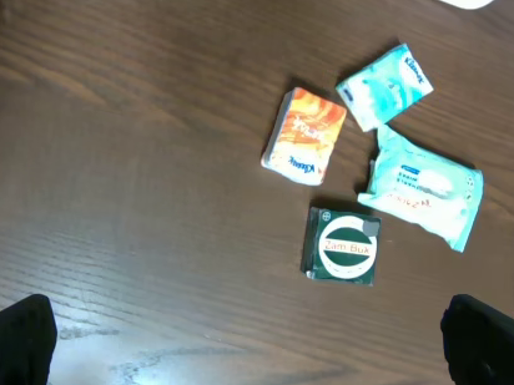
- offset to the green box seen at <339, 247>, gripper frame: 8cm to the right, 14cm down and 22cm forward.
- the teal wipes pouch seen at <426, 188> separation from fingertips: 32cm.
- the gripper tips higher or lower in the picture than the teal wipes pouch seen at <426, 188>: Lower.
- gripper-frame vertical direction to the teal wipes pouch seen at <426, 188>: Down.
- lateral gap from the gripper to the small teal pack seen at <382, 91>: 12cm to the right.
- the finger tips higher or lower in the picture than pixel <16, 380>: Higher.
